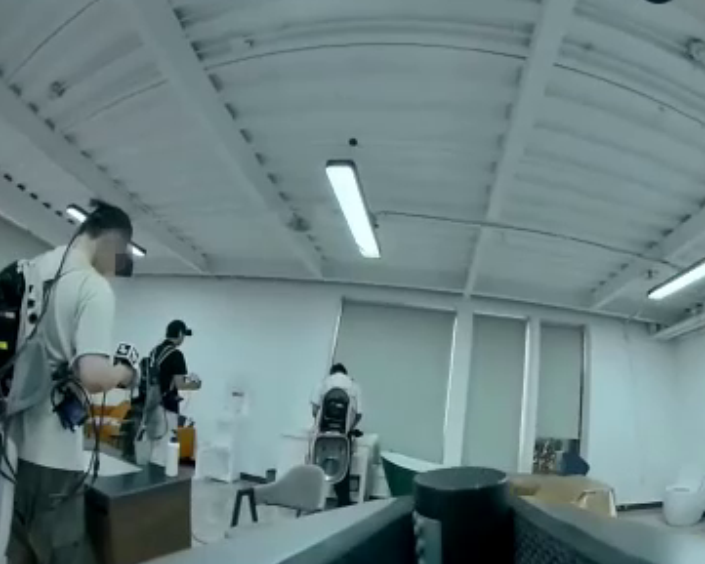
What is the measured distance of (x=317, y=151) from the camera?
236.0cm

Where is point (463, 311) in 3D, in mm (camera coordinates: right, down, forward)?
(1474, 366, 3789)

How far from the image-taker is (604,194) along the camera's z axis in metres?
1.762

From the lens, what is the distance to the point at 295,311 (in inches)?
166.37

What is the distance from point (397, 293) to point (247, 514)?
3112mm

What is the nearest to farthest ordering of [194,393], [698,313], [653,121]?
[653,121] < [698,313] < [194,393]

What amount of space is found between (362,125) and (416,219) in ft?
3.227

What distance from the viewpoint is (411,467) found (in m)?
2.505

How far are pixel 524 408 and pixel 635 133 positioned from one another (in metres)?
3.257

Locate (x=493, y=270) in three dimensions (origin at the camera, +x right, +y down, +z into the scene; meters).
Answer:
(1.661, -0.195, 3.333)

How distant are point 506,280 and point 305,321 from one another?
272.4cm

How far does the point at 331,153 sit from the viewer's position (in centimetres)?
234.1

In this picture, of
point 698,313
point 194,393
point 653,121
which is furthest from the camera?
point 194,393

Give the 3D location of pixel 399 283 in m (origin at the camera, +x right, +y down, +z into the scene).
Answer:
(0.583, 0.016, 3.797)

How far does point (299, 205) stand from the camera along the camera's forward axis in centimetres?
307.4

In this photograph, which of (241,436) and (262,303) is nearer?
(241,436)

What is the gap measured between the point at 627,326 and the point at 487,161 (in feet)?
11.384

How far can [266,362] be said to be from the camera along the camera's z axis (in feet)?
13.127

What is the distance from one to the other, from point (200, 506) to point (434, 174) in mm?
3640

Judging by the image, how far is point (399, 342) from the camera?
3.853m

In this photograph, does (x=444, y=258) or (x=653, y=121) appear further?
(x=444, y=258)

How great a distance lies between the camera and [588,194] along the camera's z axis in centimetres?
183.6

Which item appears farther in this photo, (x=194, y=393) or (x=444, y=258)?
(x=194, y=393)
